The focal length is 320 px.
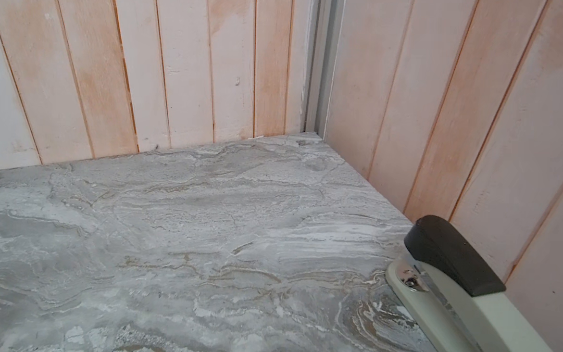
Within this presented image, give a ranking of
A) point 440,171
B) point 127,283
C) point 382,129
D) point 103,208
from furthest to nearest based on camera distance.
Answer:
point 382,129, point 440,171, point 103,208, point 127,283

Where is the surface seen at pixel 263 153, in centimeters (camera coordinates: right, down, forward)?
(-2.9, -3.0, 46.9)

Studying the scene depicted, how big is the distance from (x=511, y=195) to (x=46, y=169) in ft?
1.67

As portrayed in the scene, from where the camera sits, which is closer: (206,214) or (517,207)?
(517,207)

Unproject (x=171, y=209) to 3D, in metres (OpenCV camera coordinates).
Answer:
(-0.124, 0.035, 0.345)

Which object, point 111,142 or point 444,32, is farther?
point 111,142

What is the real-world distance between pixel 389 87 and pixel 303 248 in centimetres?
21.8

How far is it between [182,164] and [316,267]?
0.23 meters

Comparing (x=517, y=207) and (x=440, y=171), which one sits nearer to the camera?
(x=517, y=207)

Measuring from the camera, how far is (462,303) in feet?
0.72

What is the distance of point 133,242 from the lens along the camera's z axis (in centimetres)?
29.7

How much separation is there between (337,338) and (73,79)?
0.42m

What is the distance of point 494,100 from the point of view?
30.3cm

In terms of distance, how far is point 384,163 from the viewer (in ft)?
1.41

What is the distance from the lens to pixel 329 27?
47.3 cm

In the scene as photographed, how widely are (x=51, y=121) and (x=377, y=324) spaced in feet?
1.49

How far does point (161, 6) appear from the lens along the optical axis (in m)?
0.41

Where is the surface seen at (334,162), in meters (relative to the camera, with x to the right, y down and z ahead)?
(0.070, -0.016, 0.460)

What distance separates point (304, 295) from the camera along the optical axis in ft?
0.87

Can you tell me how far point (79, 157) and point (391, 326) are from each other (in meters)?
0.44

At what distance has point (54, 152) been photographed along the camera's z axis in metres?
0.42

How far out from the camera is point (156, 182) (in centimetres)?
38.6

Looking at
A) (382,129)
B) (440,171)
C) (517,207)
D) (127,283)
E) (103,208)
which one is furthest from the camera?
(382,129)
